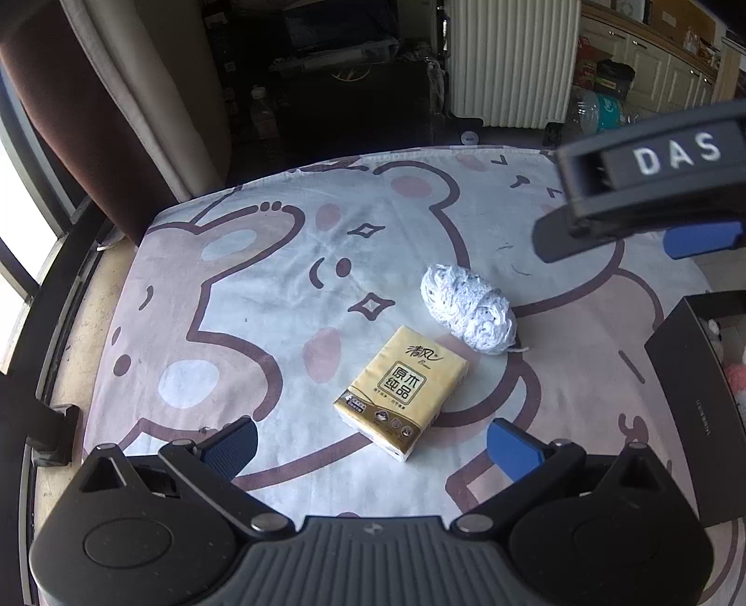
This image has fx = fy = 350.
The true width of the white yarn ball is 4.6 cm.
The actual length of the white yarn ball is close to 8.4 cm.
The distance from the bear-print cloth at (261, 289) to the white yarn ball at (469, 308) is 18.6 cm.
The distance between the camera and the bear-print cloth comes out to 30.8 cm.
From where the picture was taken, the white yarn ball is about 23.2 cm away.
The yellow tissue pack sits 21.1 cm from the camera.
